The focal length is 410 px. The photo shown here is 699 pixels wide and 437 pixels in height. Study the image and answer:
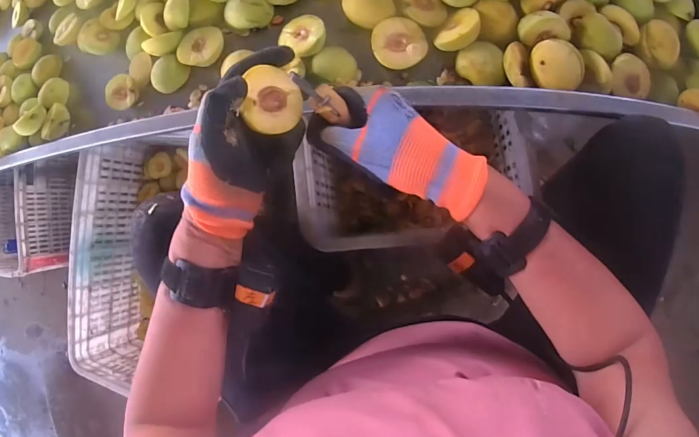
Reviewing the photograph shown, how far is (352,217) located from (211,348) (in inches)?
19.60

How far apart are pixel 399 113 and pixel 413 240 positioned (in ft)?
1.065

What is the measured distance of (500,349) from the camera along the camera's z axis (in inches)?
14.48

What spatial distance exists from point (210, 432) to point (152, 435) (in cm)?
6.4

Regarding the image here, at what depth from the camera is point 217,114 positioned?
28.2cm

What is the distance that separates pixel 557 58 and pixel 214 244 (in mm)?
388

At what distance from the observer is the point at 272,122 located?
32.1 centimetres

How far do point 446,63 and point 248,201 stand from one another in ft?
0.904

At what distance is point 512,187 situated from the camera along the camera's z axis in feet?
0.975

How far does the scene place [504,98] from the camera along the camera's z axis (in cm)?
38.6

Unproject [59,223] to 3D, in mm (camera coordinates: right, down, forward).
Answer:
(-742, -4, 857)

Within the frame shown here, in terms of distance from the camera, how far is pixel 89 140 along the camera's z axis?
0.463 meters

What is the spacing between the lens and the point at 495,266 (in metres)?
0.309

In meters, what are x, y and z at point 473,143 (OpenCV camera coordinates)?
(0.245, -0.148, 0.760)

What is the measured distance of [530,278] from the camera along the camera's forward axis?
0.965 feet

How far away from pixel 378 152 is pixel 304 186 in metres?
0.327

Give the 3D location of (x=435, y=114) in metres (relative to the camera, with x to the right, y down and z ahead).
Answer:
(0.172, -0.202, 0.766)

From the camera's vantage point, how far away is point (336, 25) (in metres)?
0.463
